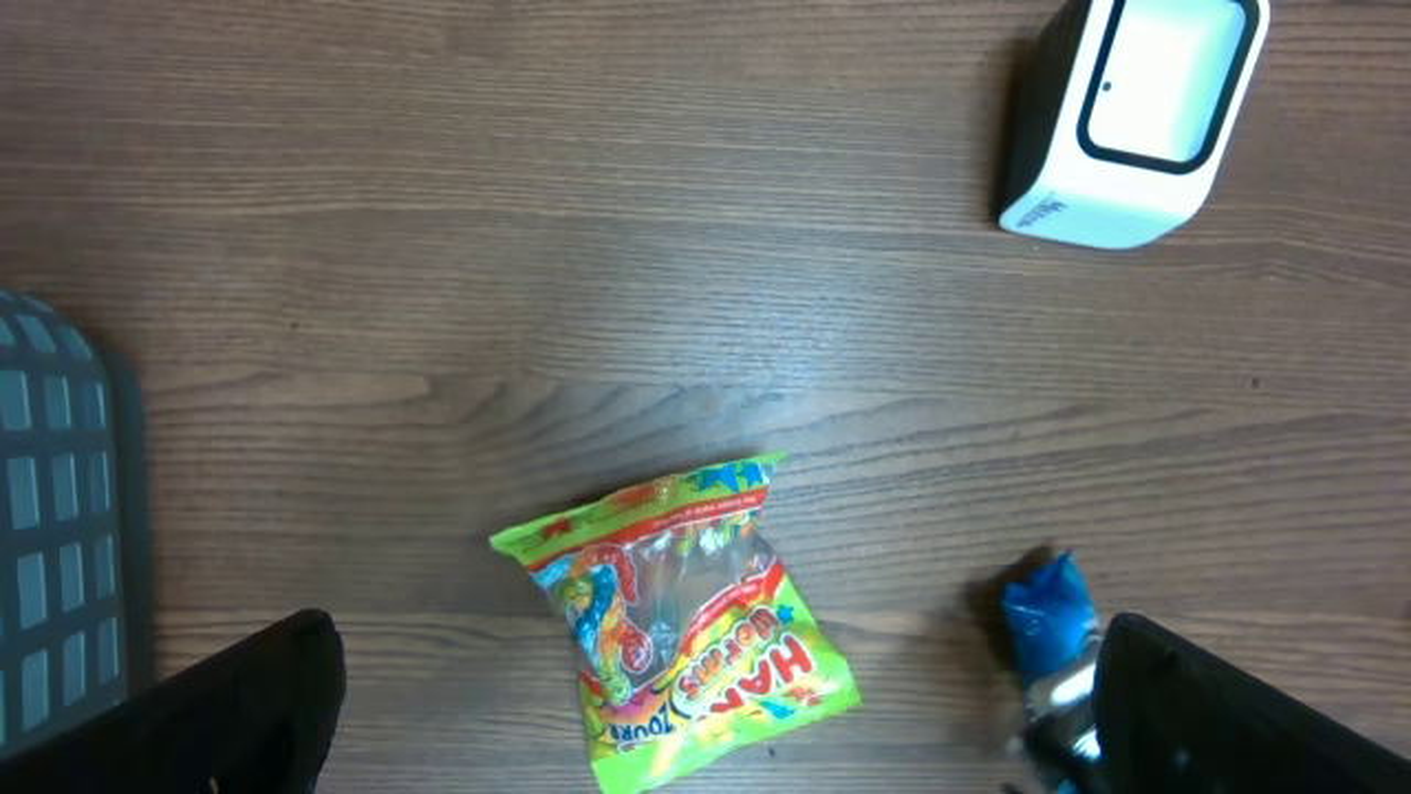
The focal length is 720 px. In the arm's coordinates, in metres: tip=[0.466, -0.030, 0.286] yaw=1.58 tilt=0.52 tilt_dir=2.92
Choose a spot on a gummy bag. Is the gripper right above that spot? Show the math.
Gummy bag: pixel (713, 671)
Where the gripper would land: (640, 495)
Error right in the picture ≈ 0.037 m
Error up in the picture ≈ -0.088 m
Picture right, in the arm's axes = (cos(yaw), sin(yaw)) = (cos(1.58), sin(1.58)) = (-0.009, 1.000)
Picture up, in the arm's axes = (-sin(yaw), cos(yaw)) = (-1.000, -0.009)
Move = error right · picture right + error up · picture up = 0.037 · (-0.009, 1.000) + (-0.088) · (-1.000, -0.009) = (0.088, 0.038) m
New position = tip + move = (0.466, -0.030) + (0.088, 0.038) = (0.554, 0.008) m
Length of the move = √(0.088² + 0.038²) = 0.096 m
Lined up (within 0.02 m)? 0.096 ≥ 0.02, so no
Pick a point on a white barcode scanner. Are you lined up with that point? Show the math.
White barcode scanner: pixel (1143, 62)
Where the gripper would land: (640, 495)
Error right in the picture ≈ 0.235 m
Error up in the picture ≈ 0.207 m
Picture right, in the arm's axes = (cos(yaw), sin(yaw)) = (cos(1.58), sin(1.58)) = (-0.009, 1.000)
Picture up, in the arm's axes = (-sin(yaw), cos(yaw)) = (-1.000, -0.009)
Move = error right · picture right + error up · picture up = 0.235 · (-0.009, 1.000) + 0.207 · (-1.000, -0.009) = (-0.209, 0.233) m
New position = tip + move = (0.466, -0.030) + (-0.209, 0.233) = (0.257, 0.203) m
Length of the move = √((-0.209)² + 0.233²) = 0.313 m
Lined up (within 0.02 m)? 0.313 ≥ 0.02, so no
